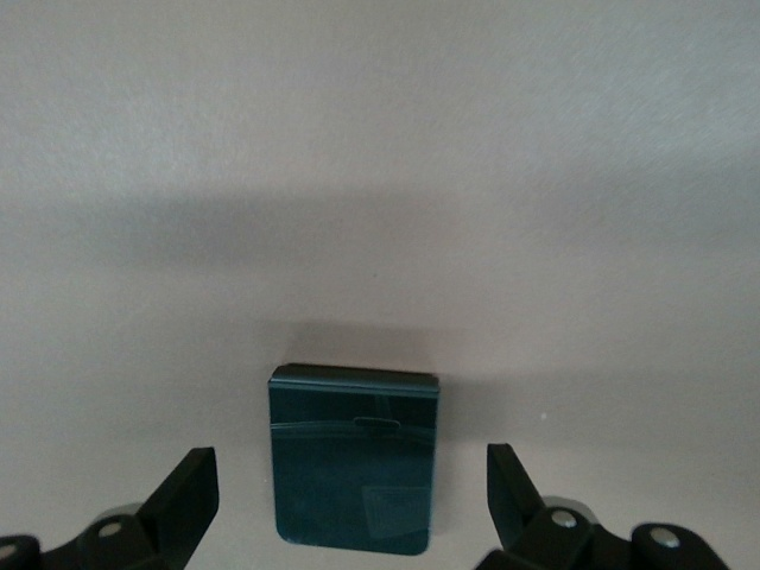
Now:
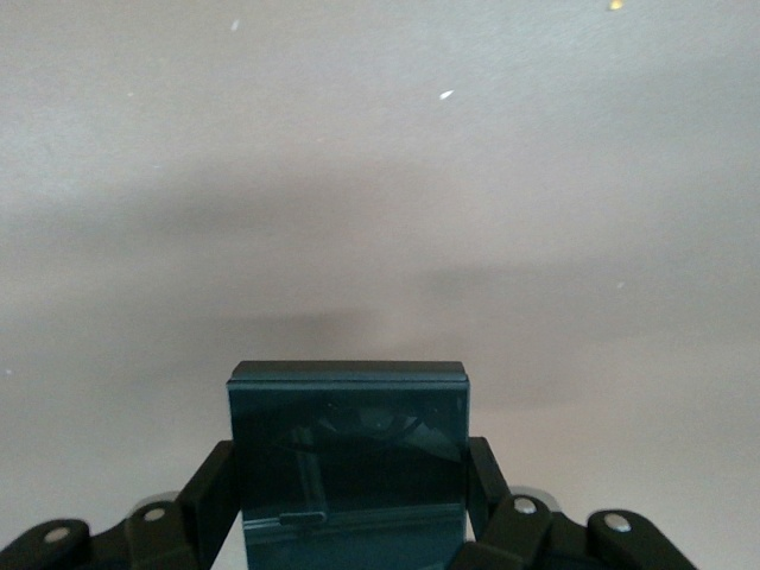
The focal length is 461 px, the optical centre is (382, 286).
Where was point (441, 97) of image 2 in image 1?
out of view
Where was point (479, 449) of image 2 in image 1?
on the gripper
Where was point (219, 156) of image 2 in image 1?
out of view
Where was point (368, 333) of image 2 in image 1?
out of view
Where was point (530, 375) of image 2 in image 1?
out of view
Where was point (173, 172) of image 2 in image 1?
out of view
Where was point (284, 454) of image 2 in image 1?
moved
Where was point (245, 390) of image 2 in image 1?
moved
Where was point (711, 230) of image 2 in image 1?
out of view
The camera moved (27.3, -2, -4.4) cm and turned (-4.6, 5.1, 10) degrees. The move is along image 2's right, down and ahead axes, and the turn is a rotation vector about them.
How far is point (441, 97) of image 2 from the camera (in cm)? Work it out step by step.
In image 1: out of view, so can't triangulate
Estimated depth ≈ 21.3 cm
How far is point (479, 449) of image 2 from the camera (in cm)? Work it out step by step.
In image 1: it moves with the camera, so can't triangulate
Estimated depth ≈ 14.2 cm
